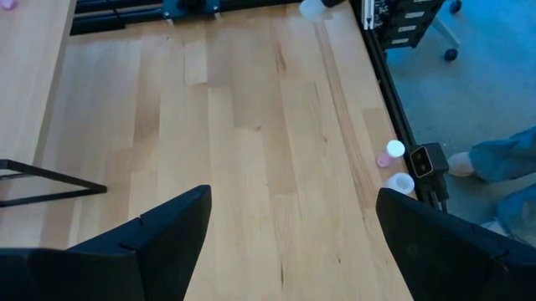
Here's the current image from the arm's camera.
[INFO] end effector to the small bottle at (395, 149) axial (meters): 0.28
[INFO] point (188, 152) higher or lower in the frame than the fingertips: higher
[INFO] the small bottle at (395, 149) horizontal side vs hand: right
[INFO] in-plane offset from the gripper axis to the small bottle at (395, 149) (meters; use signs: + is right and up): 0.18, -0.08
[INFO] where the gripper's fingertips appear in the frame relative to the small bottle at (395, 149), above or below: below
